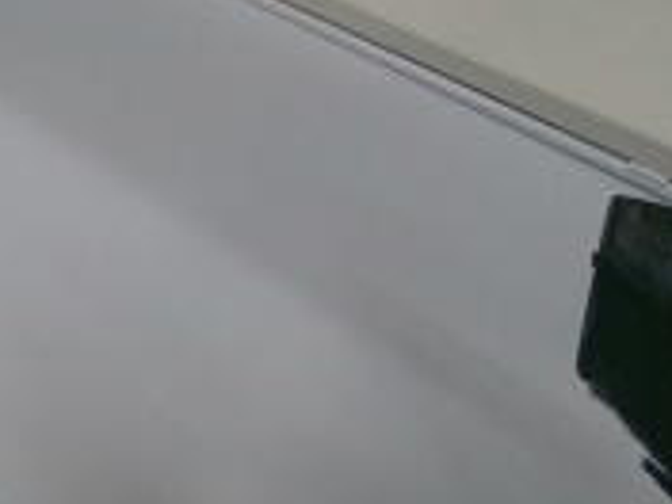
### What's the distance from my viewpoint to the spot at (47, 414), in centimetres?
17.0 cm

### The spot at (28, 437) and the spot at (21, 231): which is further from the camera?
the spot at (21, 231)

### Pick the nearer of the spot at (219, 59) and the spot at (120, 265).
the spot at (120, 265)

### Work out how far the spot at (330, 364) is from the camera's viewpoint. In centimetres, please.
18.5 cm

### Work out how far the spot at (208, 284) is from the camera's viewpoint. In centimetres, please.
19.5 cm

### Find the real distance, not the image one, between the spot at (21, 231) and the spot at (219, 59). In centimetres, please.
8.5 cm

